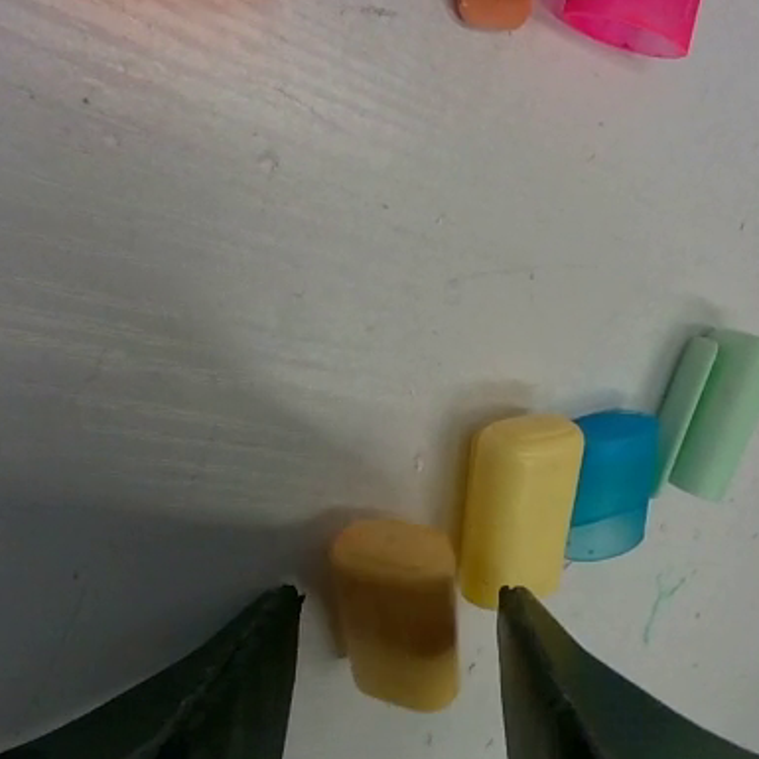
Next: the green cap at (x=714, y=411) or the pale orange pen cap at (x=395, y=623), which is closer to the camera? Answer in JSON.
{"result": "pale orange pen cap"}

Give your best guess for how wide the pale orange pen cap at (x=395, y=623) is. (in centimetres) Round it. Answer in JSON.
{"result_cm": 2}

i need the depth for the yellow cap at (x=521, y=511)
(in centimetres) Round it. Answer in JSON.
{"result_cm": 15}

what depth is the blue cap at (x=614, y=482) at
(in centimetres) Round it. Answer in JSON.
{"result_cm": 17}

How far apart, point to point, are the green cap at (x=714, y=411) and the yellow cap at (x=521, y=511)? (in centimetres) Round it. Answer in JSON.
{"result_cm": 6}

